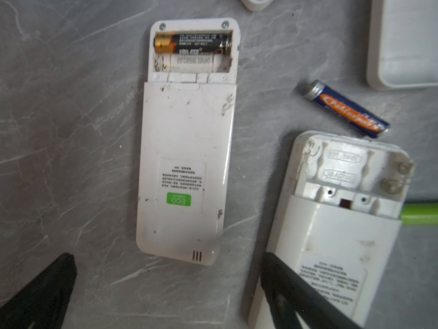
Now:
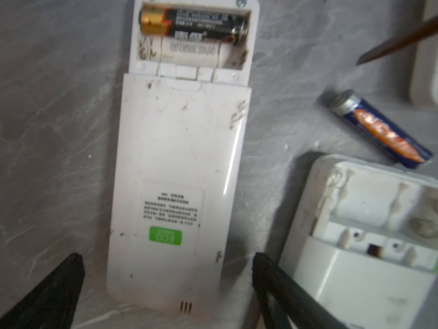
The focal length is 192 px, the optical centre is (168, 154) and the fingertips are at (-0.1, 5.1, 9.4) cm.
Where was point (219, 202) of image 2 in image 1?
[217, 170]
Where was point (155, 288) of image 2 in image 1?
[173, 241]
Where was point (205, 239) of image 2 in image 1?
[209, 200]
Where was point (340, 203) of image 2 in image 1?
[319, 170]
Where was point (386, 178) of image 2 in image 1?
[355, 147]
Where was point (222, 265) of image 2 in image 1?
[224, 222]
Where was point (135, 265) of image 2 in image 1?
[157, 223]
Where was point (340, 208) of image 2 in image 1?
[320, 174]
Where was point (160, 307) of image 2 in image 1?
[178, 257]
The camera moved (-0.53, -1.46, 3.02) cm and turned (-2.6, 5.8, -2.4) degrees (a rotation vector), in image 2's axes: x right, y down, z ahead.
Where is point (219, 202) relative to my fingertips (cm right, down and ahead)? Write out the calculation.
Match in image 1: (217, 170)
Lens distortion: small
Without the rotation = (217, 170) rotated by (2.6, -5.8, 2.4) degrees = (196, 163)
Parallax in y = 163 - 202 = -39 px
Pixels from centre = 163 - 154 = 9 px
Depth = (focal length * move down - pixels from centre * move ahead) / parallax = (192 * (-1.46) - 9 * 3.02) / (-39) = (-280.32 - 27.18) / (-39) = -307.5 / (-39) = 7.9 cm
Right of the camera: about 2.1 cm
Down from the camera: about 1.8 cm
From the fingertips = (right, down, depth) - fingertips = (2.1, 1.8, 7.9) - (-0.1, 5.1, 9.4) = (2.2, -3.3, -1.5) cm
If I closed now, would that point be between the fingertips? no
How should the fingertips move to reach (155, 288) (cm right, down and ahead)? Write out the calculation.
Match in image 1: (173, 241)
Lens distortion: small
Without the rotation = (173, 241) rotated by (2.6, -5.8, 2.4) degrees = (150, 231)
Parallax in y = 231 - 288 = -57 px
Pixels from centre = 231 - 154 = 77 px
Depth = (focal length * move down - pixels from centre * move ahead) / parallax = (192 * (-1.46) - 77 * 3.02) / (-57) = (-280.32 - 232.54) / (-57) = -512.86 / (-57) = 9.0 cm
Right of the camera: about -0.6 cm
Down from the camera: about 5.9 cm
From the fingertips = (right, down, depth) - fingertips = (-0.6, 5.9, 9.0) - (-0.1, 5.1, 9.4) = (-0.5, 0.8, -0.4) cm
If I closed now, would that point be between the fingertips? yes
